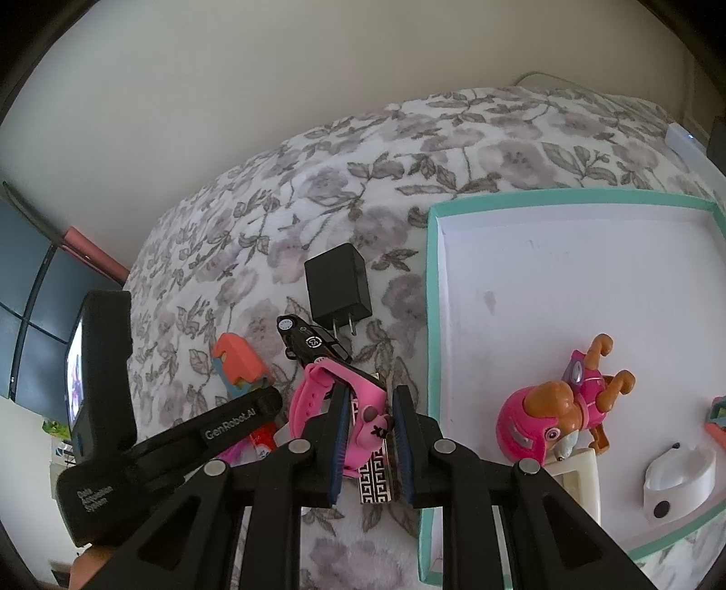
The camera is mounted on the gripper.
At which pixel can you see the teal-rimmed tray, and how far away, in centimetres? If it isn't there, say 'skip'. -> (433, 317), 15.3 cm
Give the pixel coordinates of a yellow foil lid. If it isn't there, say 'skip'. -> skip
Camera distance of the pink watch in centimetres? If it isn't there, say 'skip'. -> 14.8 cm
